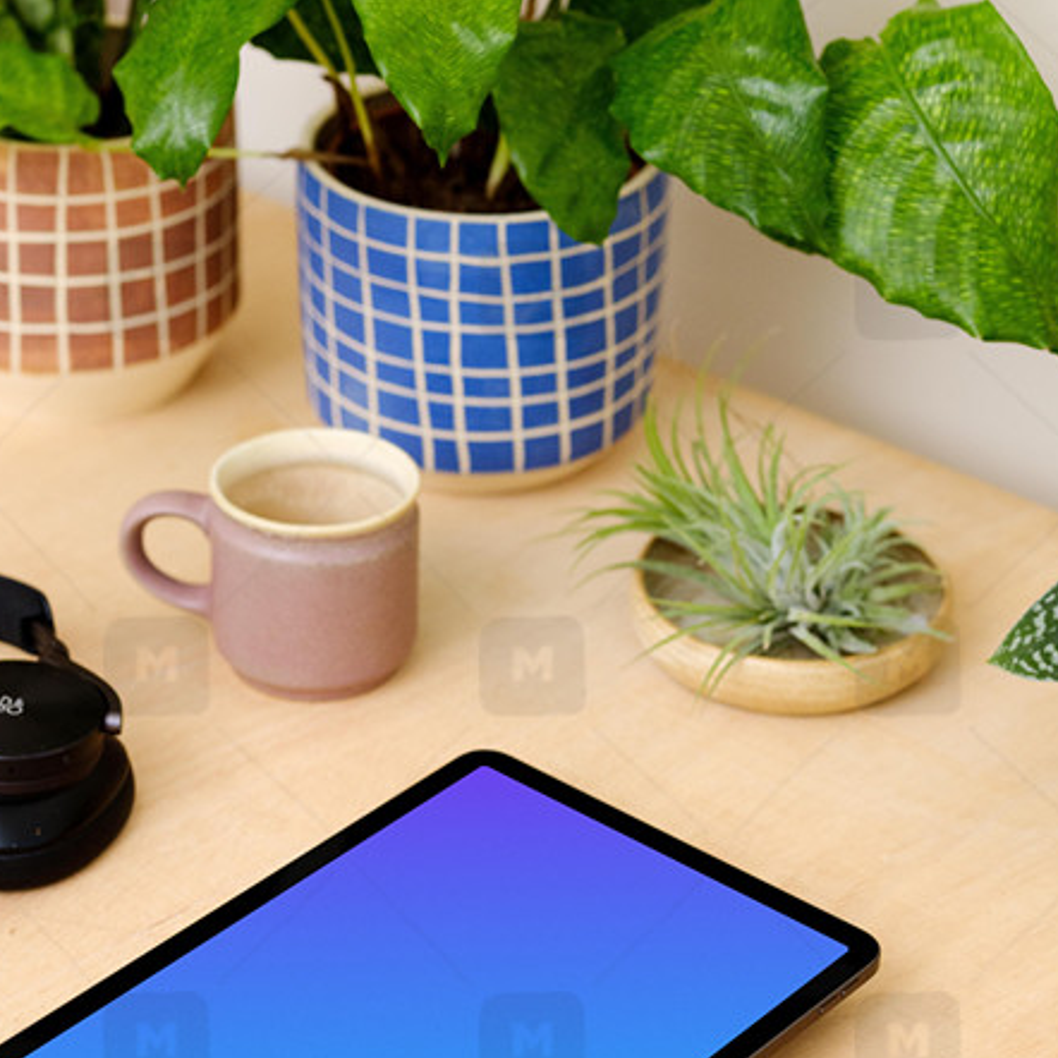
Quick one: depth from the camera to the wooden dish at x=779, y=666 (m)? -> It's roughly 1.360m from the lens.
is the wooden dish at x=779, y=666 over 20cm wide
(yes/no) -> no
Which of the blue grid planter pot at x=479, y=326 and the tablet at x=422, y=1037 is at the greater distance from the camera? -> The blue grid planter pot is deeper.
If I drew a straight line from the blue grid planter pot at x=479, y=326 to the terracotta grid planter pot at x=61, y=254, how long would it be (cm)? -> Straight line: 18.0cm.
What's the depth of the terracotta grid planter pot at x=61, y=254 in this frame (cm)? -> Maybe 148.3cm.
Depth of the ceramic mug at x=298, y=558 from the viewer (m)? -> 1.325m or so.
